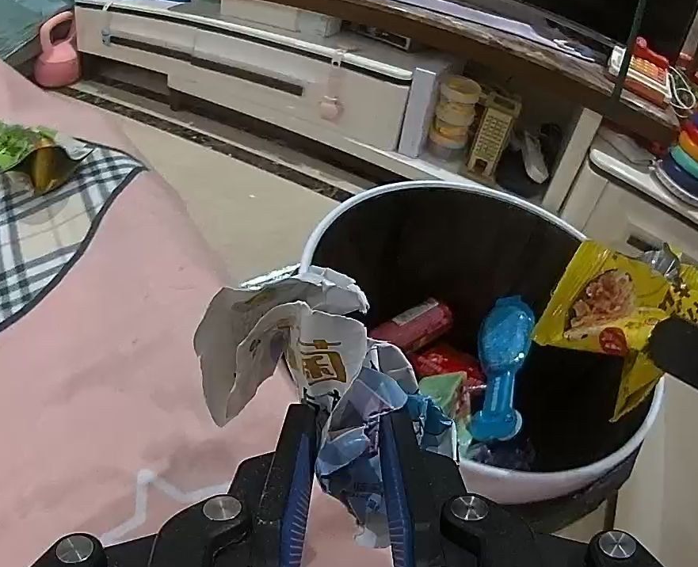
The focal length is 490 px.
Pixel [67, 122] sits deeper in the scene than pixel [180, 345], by 13.0 cm.
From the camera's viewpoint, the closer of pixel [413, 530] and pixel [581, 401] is pixel [413, 530].
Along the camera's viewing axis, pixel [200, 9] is 112.6 cm out.
